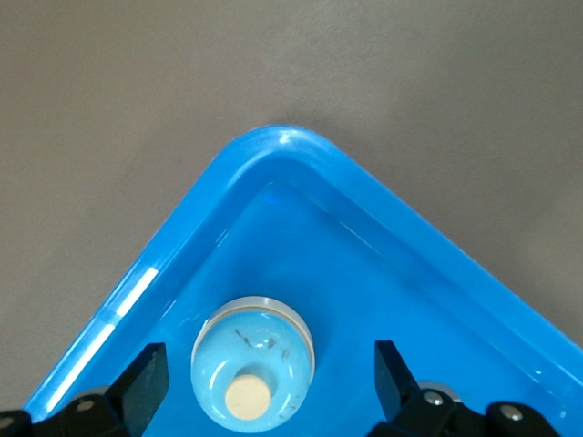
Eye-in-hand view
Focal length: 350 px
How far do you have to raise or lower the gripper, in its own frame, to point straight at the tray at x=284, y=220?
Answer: 56 millimeters up
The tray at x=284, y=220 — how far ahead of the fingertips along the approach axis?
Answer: 34 millimeters
